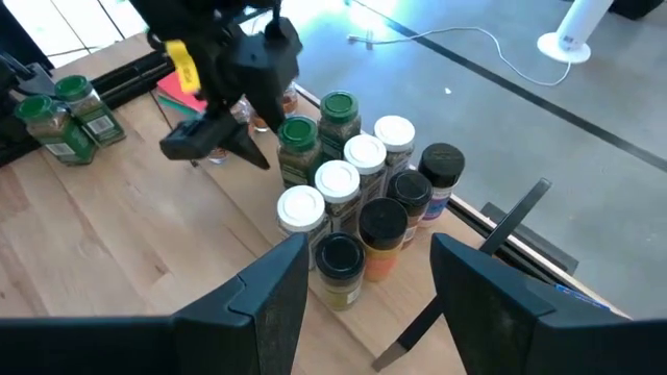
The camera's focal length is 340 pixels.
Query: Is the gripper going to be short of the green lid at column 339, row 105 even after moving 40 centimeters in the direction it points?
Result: nope
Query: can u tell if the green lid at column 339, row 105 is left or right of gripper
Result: left
